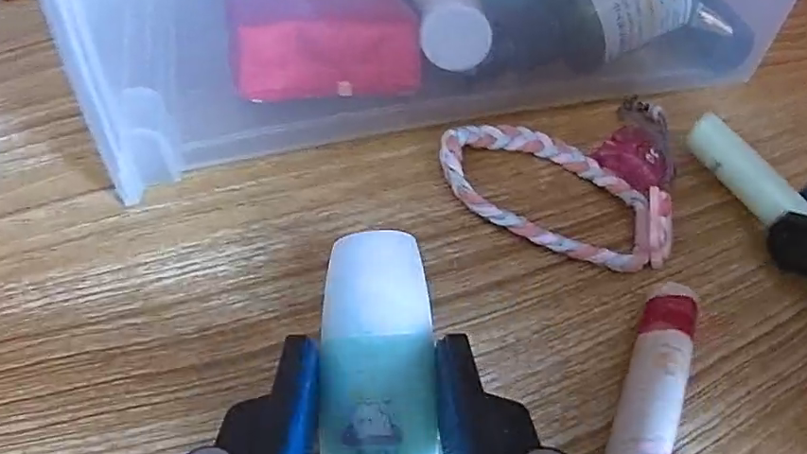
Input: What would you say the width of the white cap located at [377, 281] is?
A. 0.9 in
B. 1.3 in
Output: A
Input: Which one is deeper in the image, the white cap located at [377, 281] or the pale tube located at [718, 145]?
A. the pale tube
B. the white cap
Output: A
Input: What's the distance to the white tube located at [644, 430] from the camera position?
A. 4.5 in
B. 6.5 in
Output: A
